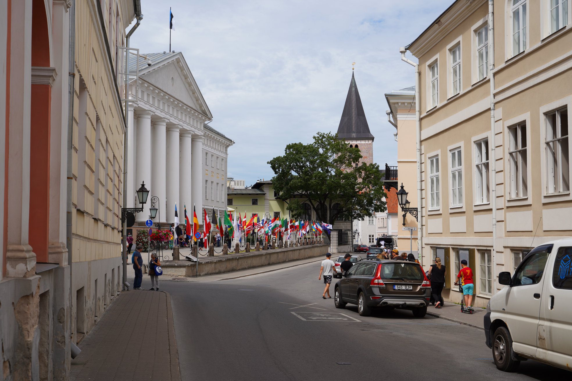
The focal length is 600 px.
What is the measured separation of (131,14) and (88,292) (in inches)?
685

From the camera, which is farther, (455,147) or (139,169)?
(139,169)

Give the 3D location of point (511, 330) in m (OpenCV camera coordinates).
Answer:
(3.35, 2.08, 8.88)

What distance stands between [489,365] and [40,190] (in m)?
7.27

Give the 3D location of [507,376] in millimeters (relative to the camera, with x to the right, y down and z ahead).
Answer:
(3262, 2737, 8797)

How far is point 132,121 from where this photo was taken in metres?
53.0

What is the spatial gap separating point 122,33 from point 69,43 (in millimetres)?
16251

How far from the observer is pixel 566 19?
14.2 meters

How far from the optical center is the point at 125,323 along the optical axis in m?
13.9

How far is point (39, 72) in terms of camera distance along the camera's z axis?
7270 mm

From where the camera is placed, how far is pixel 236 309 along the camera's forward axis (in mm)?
18250

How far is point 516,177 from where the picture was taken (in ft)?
54.5

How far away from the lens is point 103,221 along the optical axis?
1529 cm

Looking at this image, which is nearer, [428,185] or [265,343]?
[265,343]

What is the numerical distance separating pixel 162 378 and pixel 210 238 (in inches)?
1298

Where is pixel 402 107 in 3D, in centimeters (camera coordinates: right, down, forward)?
(775, -548, 3966)

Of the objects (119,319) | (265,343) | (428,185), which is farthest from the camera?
(428,185)

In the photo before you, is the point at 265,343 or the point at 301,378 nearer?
the point at 301,378

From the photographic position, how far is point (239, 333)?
13234 millimetres

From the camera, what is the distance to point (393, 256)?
3061cm

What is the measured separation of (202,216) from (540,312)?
208ft

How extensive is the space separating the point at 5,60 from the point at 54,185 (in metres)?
2.83

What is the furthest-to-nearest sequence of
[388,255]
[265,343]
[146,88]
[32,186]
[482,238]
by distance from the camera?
[146,88], [388,255], [482,238], [265,343], [32,186]
